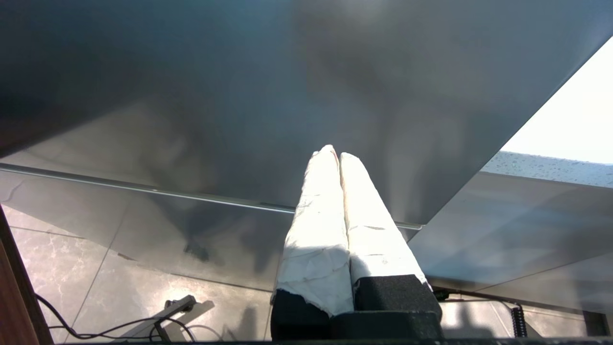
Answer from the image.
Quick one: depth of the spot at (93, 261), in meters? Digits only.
1.024

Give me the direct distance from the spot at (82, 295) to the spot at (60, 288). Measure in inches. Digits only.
3.5

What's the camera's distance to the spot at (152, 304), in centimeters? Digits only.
96.2

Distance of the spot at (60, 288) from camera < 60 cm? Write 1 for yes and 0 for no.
0

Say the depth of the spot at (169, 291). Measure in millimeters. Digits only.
982

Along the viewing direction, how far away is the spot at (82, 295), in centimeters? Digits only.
97.8

